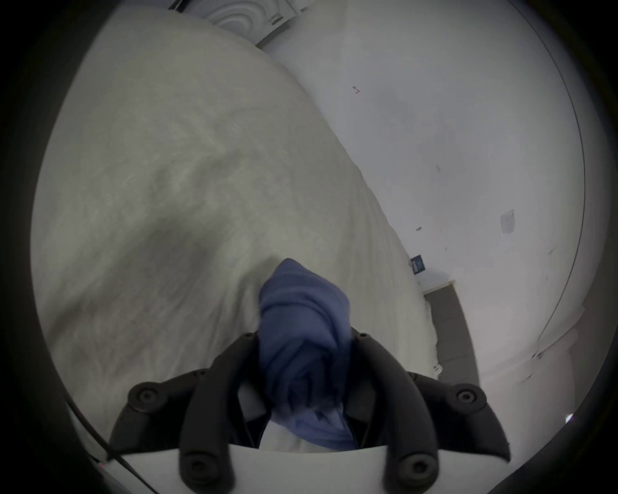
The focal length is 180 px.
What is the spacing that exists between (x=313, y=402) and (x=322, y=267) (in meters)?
0.133

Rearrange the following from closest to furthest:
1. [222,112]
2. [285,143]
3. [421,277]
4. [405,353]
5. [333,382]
1. [333,382]
2. [222,112]
3. [285,143]
4. [405,353]
5. [421,277]

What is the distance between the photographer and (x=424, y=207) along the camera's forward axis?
3.436 feet

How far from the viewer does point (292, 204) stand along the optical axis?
18.8 cm

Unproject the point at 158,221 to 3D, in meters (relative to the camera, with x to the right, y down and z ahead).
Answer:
(-0.081, -0.014, 0.076)

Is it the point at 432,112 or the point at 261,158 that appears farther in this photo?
the point at 432,112

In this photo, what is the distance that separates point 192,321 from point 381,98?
3.923 feet

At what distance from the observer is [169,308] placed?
67 millimetres

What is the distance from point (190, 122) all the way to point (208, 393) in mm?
185

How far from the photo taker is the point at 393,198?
1.074 m

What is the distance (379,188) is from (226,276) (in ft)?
3.765

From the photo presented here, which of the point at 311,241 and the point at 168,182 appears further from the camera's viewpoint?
the point at 311,241

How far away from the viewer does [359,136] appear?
2.991 feet

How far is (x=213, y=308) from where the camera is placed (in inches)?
3.41

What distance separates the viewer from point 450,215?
1019 mm

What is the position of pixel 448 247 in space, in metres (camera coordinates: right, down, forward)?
(1.077, -0.003, 1.148)

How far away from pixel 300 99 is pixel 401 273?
74.5 centimetres

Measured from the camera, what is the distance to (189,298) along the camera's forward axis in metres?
0.078

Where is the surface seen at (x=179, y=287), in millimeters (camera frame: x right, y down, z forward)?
(-65, 20, 75)

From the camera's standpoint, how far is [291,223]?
0.174 meters

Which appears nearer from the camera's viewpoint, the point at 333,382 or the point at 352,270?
the point at 333,382

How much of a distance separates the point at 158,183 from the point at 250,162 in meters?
0.095

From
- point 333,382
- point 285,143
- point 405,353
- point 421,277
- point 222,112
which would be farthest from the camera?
point 421,277
